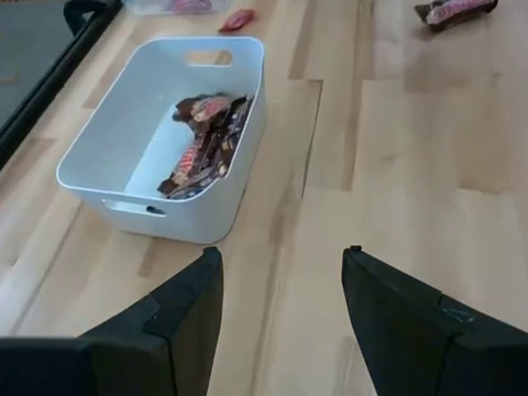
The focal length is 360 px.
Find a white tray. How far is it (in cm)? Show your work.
Pixel: (117, 176)
Edge pixels: (134, 231), (195, 37)
Size in pixels = √((195 − 134)² + (231 − 37)²) = 203 px
True size ≈ 20.4 cm
Depth = focal length × true size / size in pixels = 360 × 20.4 / 203 = 36.2 cm
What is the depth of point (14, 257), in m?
0.346
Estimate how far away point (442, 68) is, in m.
0.392
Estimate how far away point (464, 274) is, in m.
0.268
